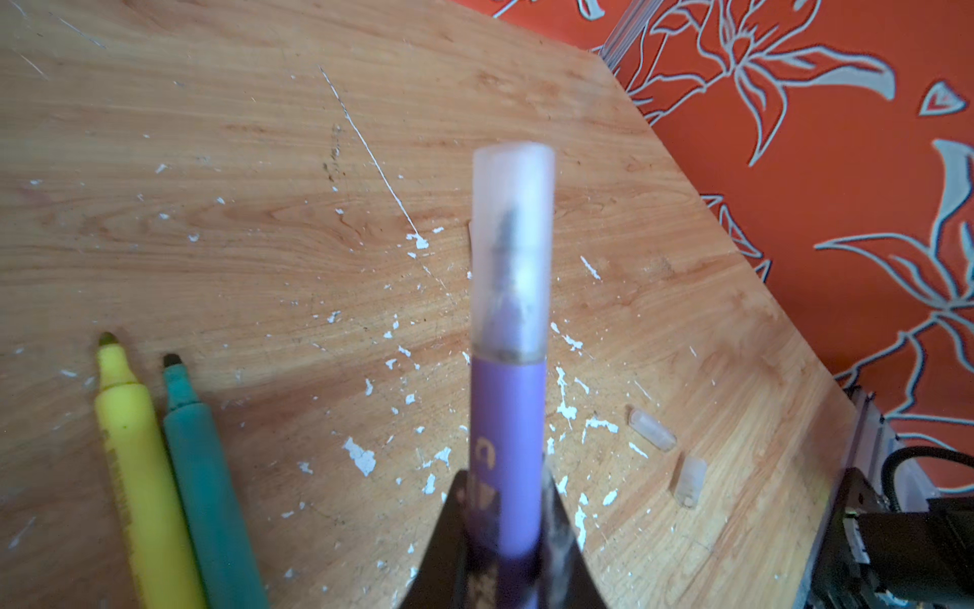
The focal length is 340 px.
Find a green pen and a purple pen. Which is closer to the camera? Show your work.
Green pen: pixel (214, 516), depth: about 13.4 cm
Purple pen: pixel (512, 168), depth: about 6.1 cm
Depths: 6.1 < 13.4
Answer: purple pen
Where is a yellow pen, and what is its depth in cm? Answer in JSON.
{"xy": [147, 498], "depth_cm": 12.7}
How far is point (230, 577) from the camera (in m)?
0.128
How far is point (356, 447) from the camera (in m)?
0.175
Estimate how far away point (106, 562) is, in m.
0.124
